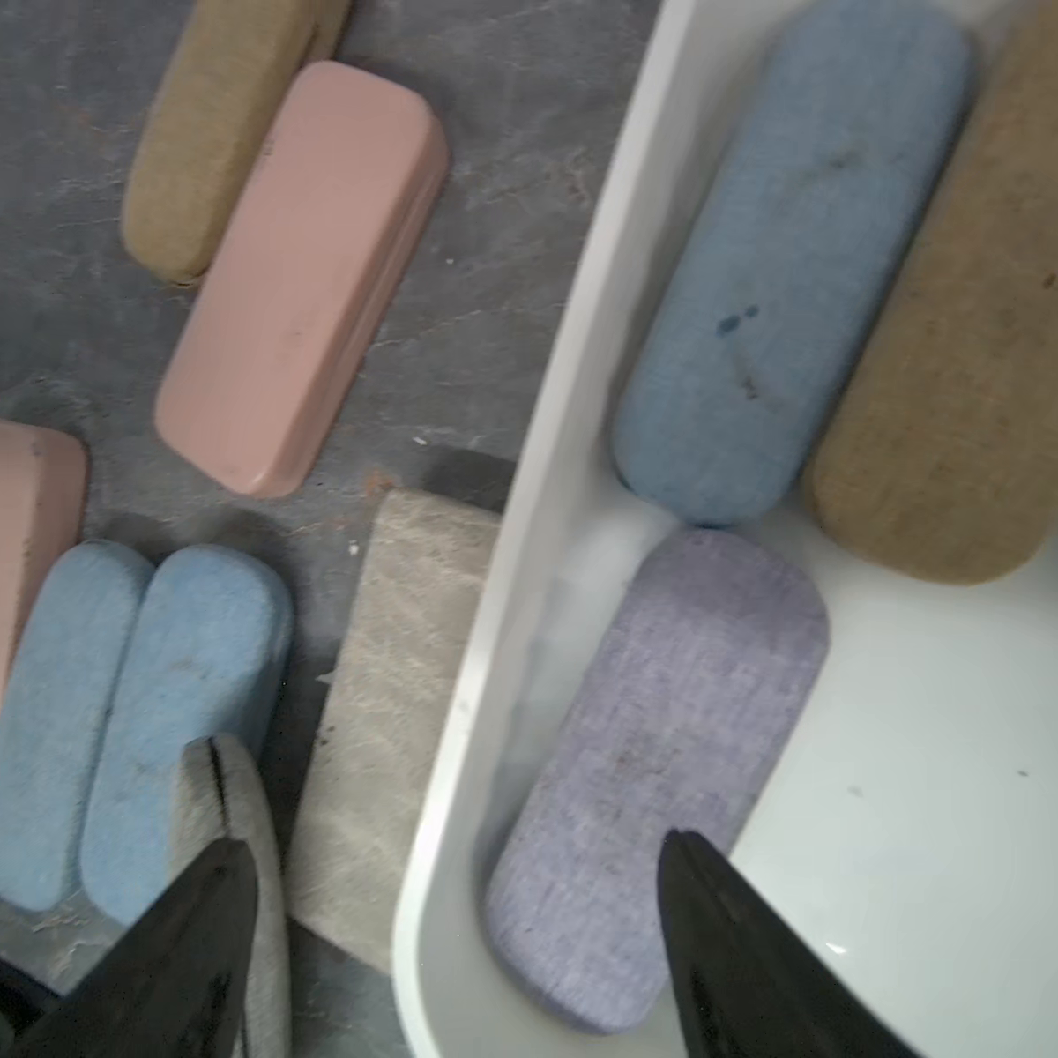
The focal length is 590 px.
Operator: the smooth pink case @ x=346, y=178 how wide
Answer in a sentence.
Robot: To fit around the smooth pink case @ x=346, y=178, the fingers should spread 72 millimetres.
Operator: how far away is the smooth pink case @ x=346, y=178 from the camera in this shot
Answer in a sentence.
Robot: In camera coordinates, the smooth pink case @ x=346, y=178 has a depth of 231 millimetres.
